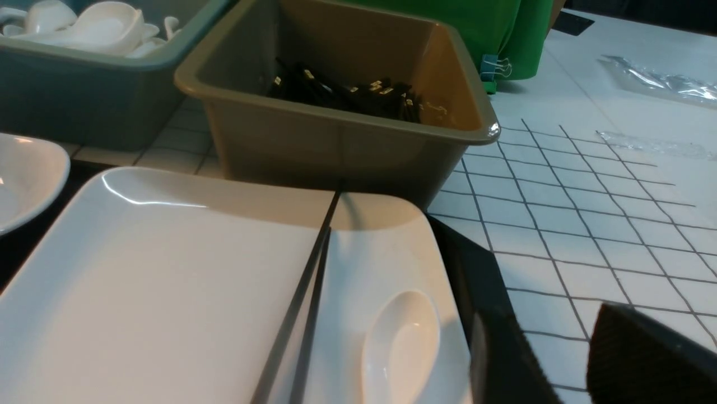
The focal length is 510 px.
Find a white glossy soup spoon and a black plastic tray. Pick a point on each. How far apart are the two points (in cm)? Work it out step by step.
White glossy soup spoon: pixel (400, 336), depth ≈ 29.9 cm
Black plastic tray: pixel (470, 264), depth ≈ 33.5 cm
Difference in the image plane ≈ 6.2 cm
Depth difference = 33.5 − 29.9 = 3.6 cm
Total distance = √(difference in the image plane² + depth difference²) = √(6.2² + 3.6²) = 7.2 cm
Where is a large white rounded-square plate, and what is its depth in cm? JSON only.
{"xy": [168, 280], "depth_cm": 30.6}
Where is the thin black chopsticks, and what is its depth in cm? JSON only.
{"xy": [306, 280], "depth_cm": 32.1}
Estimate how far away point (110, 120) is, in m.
0.39
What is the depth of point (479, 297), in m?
0.31
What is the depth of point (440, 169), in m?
0.38
